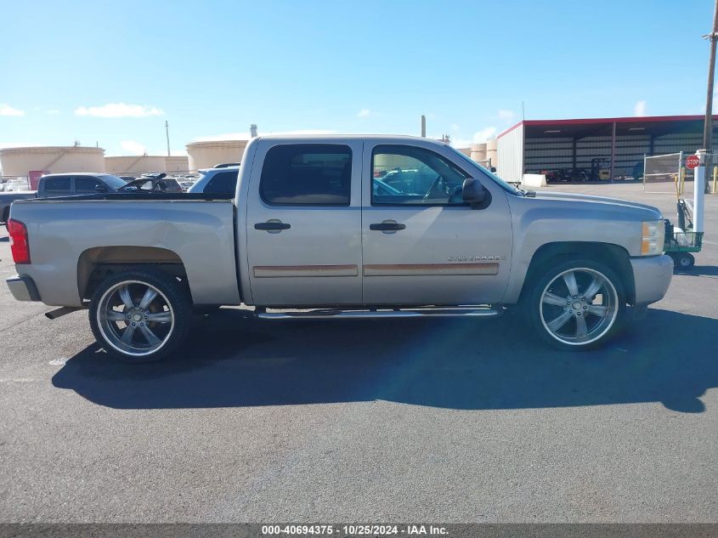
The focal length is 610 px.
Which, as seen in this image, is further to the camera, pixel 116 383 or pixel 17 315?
pixel 17 315

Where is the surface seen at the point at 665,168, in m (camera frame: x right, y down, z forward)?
(23.09, -7.55, 45.72)

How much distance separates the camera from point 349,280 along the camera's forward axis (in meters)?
5.42

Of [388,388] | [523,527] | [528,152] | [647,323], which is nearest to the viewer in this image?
[523,527]

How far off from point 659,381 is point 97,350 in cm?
514

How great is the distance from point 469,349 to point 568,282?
1.10 meters

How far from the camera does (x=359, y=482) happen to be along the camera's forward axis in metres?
3.45

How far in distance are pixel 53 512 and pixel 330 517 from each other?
1.46m

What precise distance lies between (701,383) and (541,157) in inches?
2138

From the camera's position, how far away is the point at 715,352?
18.2 ft

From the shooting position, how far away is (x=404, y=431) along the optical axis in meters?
4.09

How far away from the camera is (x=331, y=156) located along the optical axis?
18.0 ft

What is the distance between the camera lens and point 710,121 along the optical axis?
1194 inches

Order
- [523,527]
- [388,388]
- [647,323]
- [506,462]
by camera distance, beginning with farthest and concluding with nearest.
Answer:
[647,323] > [388,388] > [506,462] > [523,527]

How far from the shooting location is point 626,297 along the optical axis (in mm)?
5590

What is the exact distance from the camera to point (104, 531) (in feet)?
9.96

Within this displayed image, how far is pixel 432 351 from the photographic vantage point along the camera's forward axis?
18.8 feet

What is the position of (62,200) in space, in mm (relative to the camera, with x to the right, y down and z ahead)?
(-2678, -622, 5484)

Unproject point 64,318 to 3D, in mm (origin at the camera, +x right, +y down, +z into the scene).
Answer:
(-3627, 606, 7469)

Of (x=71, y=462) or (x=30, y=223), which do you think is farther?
(x=30, y=223)

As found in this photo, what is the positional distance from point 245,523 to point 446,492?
1.09m

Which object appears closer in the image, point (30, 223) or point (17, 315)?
point (30, 223)

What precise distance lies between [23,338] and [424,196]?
4554mm
